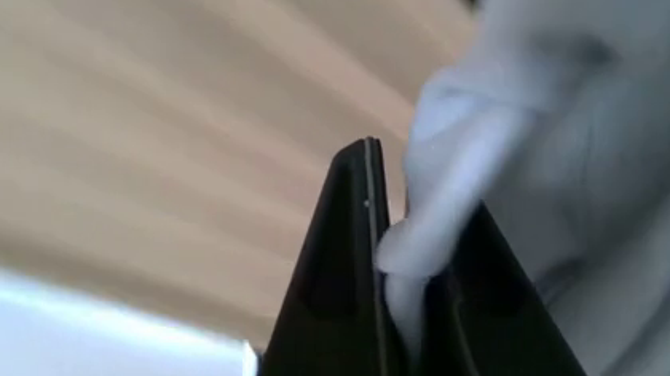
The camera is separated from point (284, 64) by 33.5 in.
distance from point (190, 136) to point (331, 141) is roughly 10.1 in
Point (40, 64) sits 30.9 in from the camera.
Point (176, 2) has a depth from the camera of 29.1 in.
